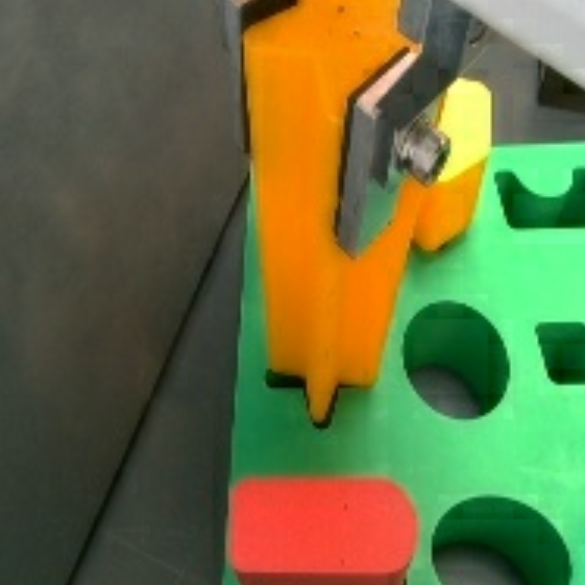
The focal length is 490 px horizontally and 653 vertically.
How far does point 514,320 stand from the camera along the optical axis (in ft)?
0.852

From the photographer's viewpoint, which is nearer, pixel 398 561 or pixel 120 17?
pixel 398 561

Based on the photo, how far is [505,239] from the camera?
0.285 meters

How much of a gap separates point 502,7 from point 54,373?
26.1 cm

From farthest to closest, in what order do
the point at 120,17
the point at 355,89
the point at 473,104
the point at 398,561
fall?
the point at 120,17 > the point at 473,104 > the point at 398,561 > the point at 355,89

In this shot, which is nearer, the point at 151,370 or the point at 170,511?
the point at 170,511

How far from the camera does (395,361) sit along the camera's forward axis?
0.250 meters

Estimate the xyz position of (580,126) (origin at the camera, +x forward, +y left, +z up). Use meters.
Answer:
(0.399, -0.234, 0.101)

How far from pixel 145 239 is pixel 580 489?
0.258 metres

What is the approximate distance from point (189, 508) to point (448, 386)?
15.9 cm

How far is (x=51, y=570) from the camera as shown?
249 millimetres

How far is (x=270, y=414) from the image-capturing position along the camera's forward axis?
242 millimetres

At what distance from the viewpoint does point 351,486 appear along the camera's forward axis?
0.173 metres

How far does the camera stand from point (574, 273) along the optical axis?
10.70 inches

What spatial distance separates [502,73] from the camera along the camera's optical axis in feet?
1.431

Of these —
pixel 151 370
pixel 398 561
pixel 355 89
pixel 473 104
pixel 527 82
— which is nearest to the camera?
pixel 355 89

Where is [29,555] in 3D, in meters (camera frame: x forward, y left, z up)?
(0.243, 0.132, -0.099)

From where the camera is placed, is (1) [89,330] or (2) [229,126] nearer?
(1) [89,330]

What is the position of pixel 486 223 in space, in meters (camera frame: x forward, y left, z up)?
(0.291, -0.114, 0.031)

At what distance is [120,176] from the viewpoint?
1.013 ft

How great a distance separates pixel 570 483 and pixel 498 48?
339mm

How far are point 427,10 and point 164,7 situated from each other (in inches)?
11.85

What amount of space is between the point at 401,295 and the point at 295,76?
0.164m
